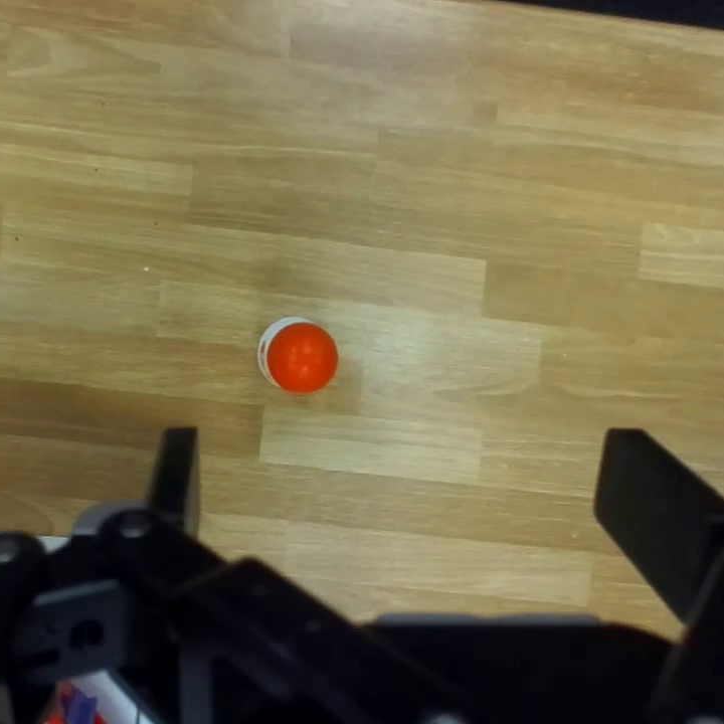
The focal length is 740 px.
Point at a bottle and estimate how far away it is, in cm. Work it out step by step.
Location: (301, 356)
Edge pixels: (286, 392), (309, 321)
Size in pixels = √((309 - 286)² + (392 - 321)²) = 75 px
Physical size ≈ 3.0 cm
Distance = focal length × physical size / size in pixels = 740 × 3.0 / 75 = 29.6 cm
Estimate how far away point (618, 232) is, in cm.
35.2
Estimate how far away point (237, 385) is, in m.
0.352
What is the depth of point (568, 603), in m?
0.365
